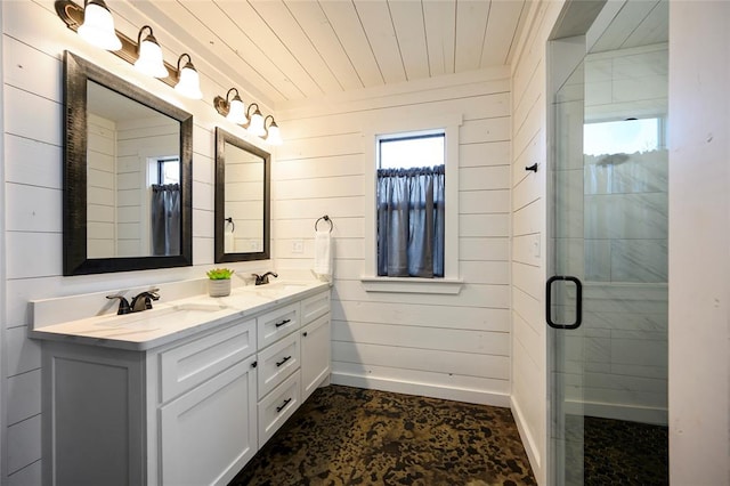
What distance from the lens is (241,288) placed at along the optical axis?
2.10 m

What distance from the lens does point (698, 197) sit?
440 mm

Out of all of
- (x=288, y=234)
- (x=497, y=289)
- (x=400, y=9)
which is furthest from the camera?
(x=288, y=234)

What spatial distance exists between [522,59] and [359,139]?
1.22 m

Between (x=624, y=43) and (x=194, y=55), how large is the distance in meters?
2.22

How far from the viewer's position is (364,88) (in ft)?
7.66

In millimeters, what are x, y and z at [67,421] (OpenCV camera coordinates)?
(-1113, 669, 1056)

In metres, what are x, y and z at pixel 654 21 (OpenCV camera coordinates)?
(0.86, -0.66, 0.84)

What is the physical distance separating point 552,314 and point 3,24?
2.43 metres

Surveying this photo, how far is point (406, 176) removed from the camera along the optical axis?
2.28m

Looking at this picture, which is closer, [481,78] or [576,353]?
[576,353]

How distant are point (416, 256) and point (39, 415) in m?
2.11

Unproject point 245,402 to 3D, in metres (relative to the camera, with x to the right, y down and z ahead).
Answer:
(-0.60, 0.79, 1.41)

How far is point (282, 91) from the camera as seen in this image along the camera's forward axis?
7.78 ft

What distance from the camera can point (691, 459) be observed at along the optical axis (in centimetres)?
43

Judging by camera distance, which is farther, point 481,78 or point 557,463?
point 481,78

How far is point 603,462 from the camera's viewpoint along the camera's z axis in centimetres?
116

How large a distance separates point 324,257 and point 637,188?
1.89m

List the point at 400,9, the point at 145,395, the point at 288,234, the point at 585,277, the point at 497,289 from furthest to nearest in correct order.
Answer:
the point at 288,234, the point at 497,289, the point at 400,9, the point at 585,277, the point at 145,395

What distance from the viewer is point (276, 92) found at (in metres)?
2.39

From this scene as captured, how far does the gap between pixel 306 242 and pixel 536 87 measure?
75.3 inches

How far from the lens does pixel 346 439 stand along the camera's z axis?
5.67 ft
